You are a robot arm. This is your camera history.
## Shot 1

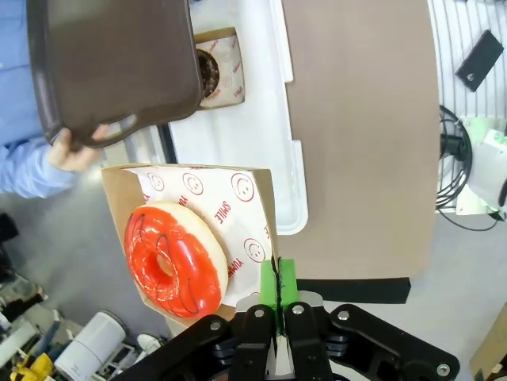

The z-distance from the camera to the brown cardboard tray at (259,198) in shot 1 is one hundred fifty-three millimetres.
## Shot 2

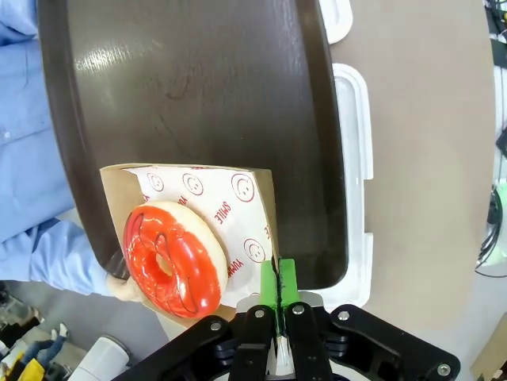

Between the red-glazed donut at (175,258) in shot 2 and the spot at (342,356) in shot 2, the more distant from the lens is the red-glazed donut at (175,258) in shot 2.
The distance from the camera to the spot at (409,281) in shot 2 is five hundred five millimetres.
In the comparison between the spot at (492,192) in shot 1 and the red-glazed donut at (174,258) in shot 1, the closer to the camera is the red-glazed donut at (174,258) in shot 1.
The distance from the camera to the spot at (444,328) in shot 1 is one thousand five hundred forty-six millimetres.
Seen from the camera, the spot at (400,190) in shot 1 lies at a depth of four hundred eighty millimetres.
